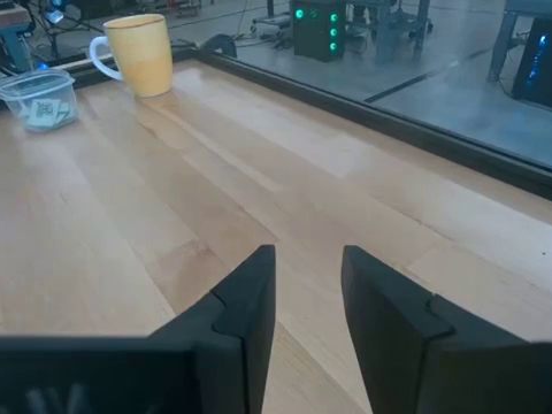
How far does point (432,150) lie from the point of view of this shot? The camera is 38.1 cm from point (432,150).
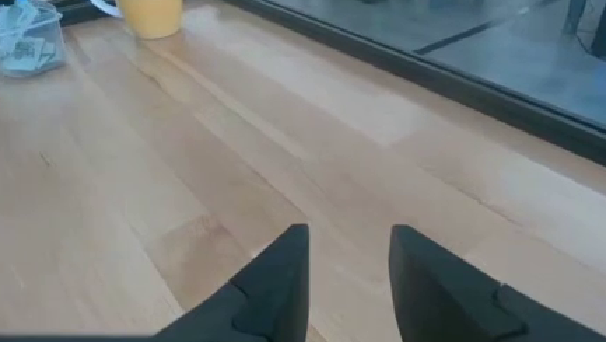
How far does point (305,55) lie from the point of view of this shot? The camera is 51.2 cm from point (305,55).
